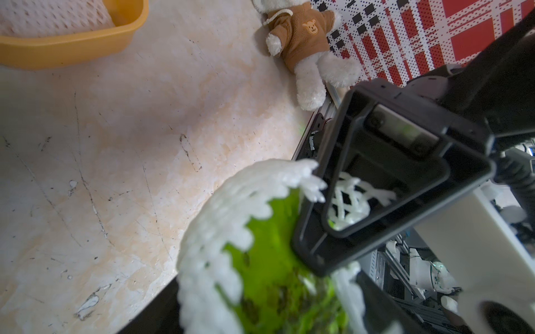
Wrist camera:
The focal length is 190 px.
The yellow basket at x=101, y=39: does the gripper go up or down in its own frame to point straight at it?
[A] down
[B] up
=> B
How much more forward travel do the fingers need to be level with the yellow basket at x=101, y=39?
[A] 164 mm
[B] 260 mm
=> A
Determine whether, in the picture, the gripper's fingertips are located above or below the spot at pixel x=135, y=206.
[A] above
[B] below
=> B
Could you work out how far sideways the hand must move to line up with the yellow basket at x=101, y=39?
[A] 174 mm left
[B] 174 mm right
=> A
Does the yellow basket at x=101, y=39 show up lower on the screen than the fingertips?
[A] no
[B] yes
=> A
